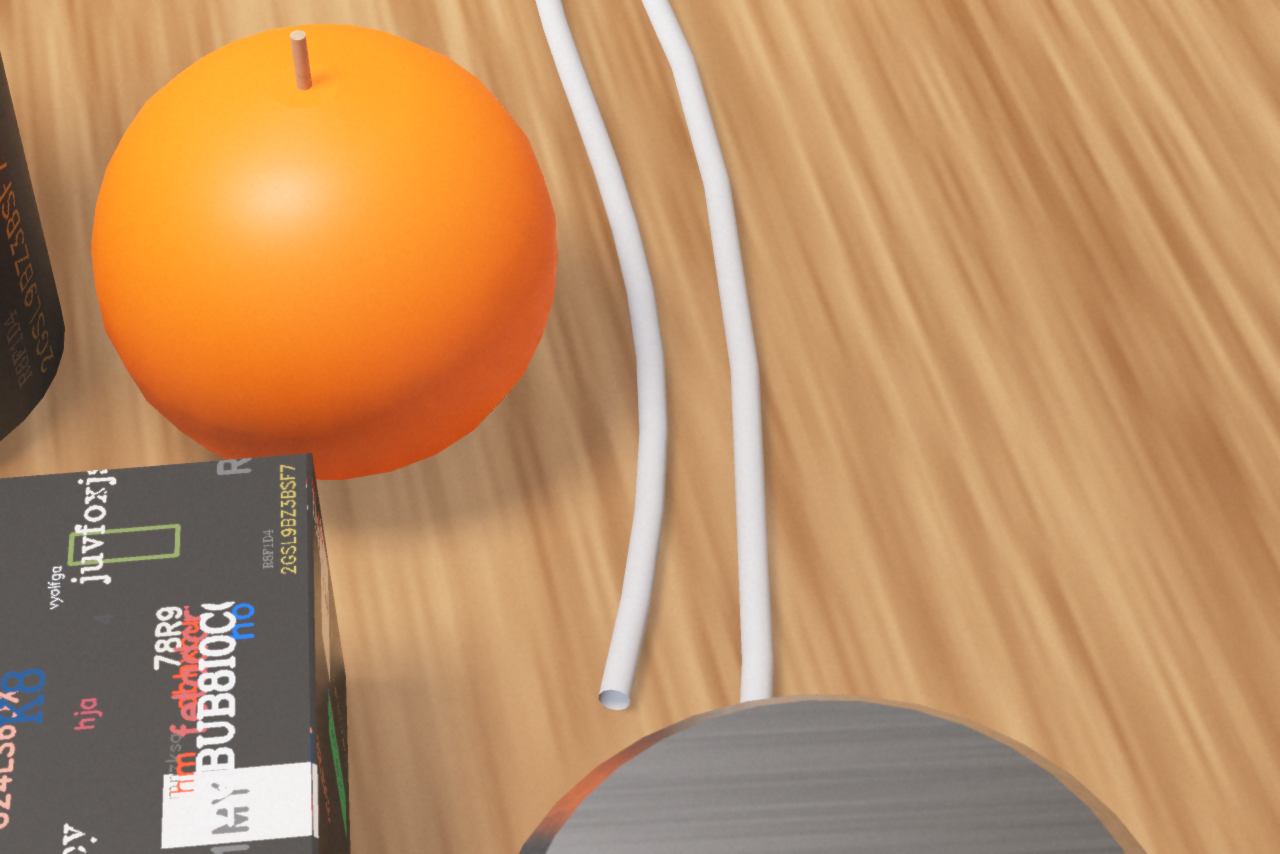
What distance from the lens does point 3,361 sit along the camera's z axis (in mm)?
460

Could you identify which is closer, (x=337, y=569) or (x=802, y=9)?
(x=337, y=569)

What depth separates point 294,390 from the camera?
42.5 cm

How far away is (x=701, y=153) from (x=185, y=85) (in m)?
0.121

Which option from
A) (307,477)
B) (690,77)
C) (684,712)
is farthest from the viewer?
(690,77)

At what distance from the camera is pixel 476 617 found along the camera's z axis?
44.6cm

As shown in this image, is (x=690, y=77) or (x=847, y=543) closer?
(x=847, y=543)

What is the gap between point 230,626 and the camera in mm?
374

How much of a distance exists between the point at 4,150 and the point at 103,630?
107 mm

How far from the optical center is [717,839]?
0.922 feet

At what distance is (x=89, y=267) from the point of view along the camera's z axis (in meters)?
0.508

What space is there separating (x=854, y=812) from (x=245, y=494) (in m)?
0.139

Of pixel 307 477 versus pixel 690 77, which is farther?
pixel 690 77

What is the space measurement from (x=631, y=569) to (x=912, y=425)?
0.063 metres

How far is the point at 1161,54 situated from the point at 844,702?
28.9cm

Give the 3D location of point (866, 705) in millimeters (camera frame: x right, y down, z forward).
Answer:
(25, 31, 293)

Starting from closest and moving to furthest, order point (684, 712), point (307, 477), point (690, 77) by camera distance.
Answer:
point (307, 477), point (684, 712), point (690, 77)

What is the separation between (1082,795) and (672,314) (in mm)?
223

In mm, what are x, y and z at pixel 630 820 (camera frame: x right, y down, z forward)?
(-1, 42, 283)

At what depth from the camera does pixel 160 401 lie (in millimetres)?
441

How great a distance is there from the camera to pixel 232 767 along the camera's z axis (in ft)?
1.170

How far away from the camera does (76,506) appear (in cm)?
39.0

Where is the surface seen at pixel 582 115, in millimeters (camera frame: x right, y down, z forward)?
(-11, -62, 530)
